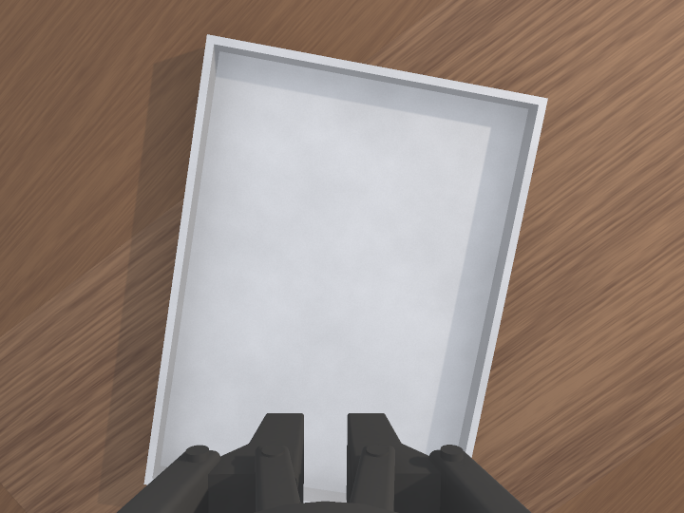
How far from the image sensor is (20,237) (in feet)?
1.060

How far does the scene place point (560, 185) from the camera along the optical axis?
0.329 m

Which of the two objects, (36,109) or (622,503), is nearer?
(36,109)

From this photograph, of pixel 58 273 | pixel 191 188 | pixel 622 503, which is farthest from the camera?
pixel 622 503

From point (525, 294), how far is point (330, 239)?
12.5 centimetres

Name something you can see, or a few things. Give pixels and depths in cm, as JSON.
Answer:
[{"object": "tray", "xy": [339, 255], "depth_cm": 32.7}]

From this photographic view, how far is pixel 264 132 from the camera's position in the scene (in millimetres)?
317

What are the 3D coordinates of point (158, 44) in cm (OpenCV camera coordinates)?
(-10.5, -12.2, 31.2)

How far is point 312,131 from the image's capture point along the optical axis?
317 millimetres

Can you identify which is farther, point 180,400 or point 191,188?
point 180,400

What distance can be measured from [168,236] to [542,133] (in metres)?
0.232

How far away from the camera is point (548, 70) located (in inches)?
12.61

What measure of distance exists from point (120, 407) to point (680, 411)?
0.354 m

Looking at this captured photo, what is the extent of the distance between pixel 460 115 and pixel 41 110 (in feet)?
0.798

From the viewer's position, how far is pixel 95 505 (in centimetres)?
34.4

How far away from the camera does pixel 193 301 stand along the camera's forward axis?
0.327 m

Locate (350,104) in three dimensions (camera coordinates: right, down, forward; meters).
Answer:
(0.005, -0.089, 0.316)

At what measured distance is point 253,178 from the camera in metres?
0.320
